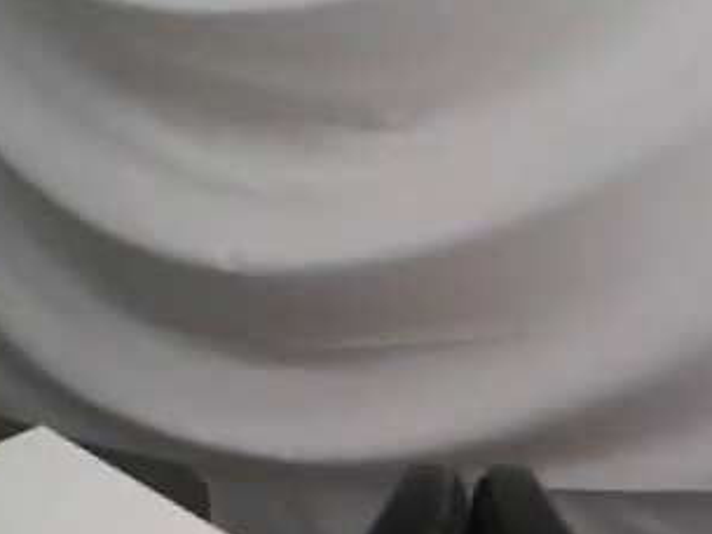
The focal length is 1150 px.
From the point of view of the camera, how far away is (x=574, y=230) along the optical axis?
4.033ft

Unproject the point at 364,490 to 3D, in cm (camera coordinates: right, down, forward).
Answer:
(1.2, 31.1, 160.0)

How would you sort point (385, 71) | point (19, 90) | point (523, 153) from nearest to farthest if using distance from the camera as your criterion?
point (523, 153) → point (385, 71) → point (19, 90)

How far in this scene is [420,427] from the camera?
57.77 inches

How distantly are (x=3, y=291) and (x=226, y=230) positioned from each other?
0.669 meters

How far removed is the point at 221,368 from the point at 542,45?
2.563 feet

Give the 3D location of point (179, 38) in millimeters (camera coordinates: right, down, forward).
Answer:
(-229, -298, 1539)

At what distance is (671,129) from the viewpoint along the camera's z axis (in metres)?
1.126

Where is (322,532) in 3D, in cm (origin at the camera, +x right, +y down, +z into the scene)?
(-4.9, 38.9, 169.4)

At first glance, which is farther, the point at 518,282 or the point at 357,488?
the point at 357,488

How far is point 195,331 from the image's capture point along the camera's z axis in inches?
68.96

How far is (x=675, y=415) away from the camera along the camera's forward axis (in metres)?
1.230

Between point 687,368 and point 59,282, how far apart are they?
1163mm

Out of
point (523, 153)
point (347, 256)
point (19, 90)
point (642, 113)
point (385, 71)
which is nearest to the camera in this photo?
point (642, 113)

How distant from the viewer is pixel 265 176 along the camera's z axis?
1559mm

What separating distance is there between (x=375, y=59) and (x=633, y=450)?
535mm

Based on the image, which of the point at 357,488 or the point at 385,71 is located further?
the point at 357,488

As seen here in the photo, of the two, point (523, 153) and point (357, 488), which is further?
point (357, 488)

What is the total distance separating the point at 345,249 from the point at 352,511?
1.356ft

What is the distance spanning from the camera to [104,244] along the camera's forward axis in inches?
71.65

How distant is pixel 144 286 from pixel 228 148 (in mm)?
310

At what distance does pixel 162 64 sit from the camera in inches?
62.86

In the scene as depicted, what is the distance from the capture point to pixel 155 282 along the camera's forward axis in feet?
5.764
